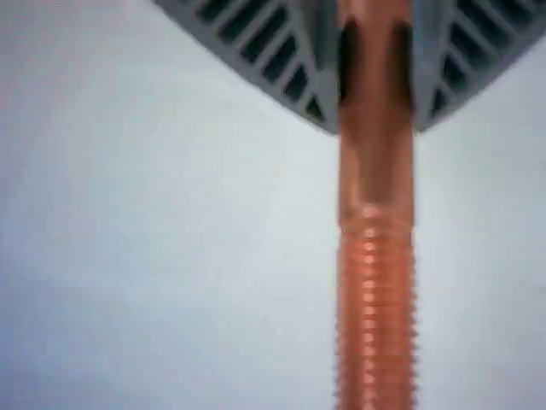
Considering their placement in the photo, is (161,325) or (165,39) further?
(161,325)

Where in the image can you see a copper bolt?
[375, 283]

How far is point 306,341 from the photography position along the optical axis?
23.8 centimetres

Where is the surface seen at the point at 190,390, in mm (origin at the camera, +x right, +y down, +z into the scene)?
(-53, 120, 251)

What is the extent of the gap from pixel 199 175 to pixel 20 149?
0.084 m

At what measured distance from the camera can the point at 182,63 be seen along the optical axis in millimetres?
168

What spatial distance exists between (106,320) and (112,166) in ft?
0.314

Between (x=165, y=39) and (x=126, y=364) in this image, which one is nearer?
(x=165, y=39)

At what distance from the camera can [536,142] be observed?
0.184 m

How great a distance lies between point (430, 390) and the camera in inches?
10.17

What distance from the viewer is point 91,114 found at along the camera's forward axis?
17.6cm

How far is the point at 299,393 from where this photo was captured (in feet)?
0.841

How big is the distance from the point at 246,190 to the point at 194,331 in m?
0.097

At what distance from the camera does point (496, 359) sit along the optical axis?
0.812ft

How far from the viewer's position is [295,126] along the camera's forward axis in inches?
7.18

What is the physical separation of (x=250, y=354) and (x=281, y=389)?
3.7cm

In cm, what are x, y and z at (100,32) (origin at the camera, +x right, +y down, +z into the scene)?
(-7.2, -7.2, 16.2)
